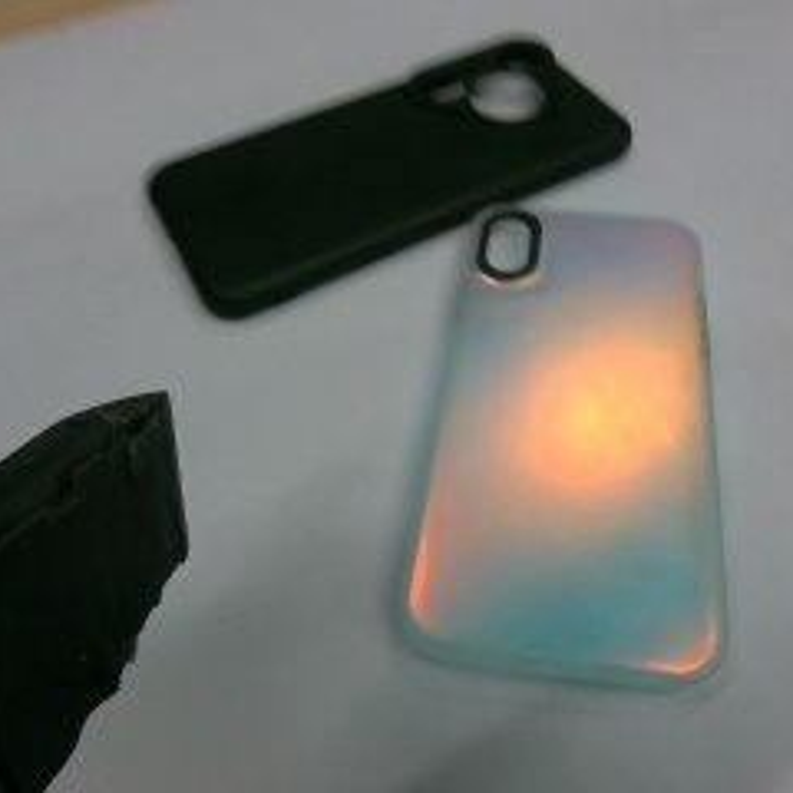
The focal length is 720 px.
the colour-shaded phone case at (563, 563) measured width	3 inches
